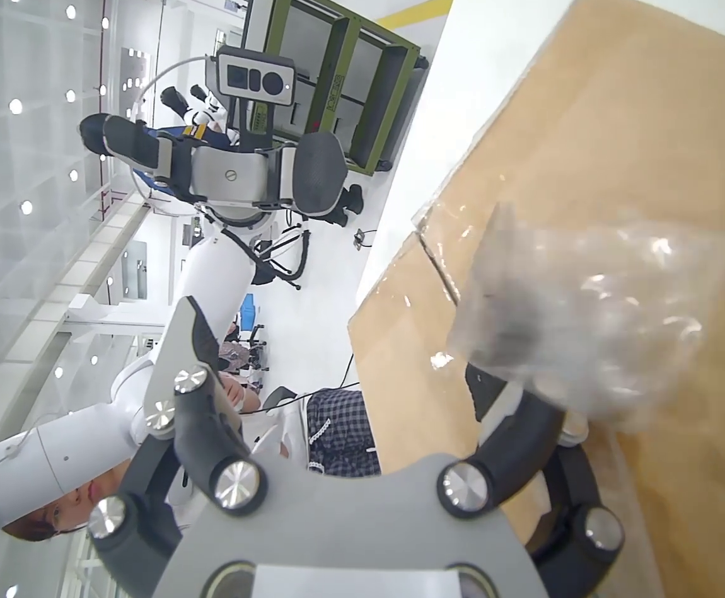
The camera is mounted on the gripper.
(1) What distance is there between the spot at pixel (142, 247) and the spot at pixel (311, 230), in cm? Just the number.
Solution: 415.2
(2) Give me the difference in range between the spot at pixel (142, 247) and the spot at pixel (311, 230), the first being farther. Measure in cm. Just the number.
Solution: 240.9
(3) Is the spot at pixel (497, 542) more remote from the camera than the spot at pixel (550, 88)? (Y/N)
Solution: N
